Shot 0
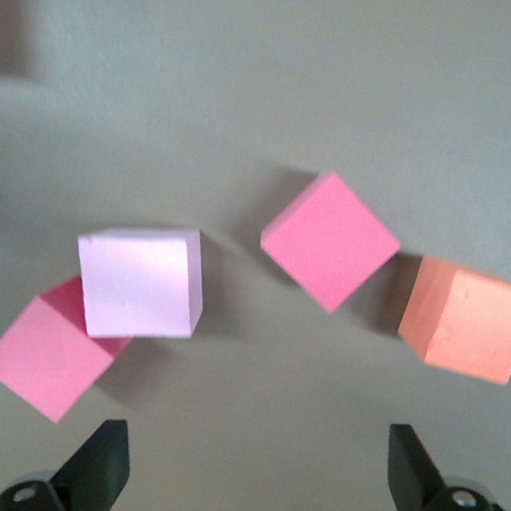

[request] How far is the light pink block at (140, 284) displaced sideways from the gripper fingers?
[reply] Looks like 0.076 m to the left.
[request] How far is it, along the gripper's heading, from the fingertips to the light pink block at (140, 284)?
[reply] 0.102 m along the approach axis.
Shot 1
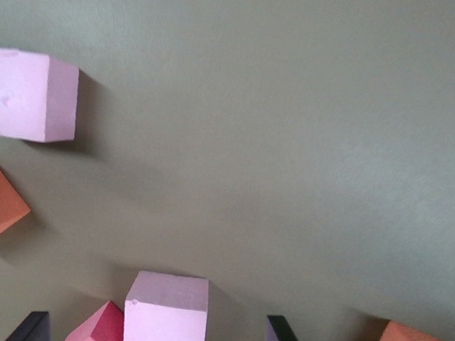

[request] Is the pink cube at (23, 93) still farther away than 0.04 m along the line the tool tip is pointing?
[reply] Yes.
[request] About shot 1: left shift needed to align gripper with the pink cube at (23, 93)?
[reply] Yes.
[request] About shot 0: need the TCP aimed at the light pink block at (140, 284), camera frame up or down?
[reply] Head up to aim at the light pink block at (140, 284).
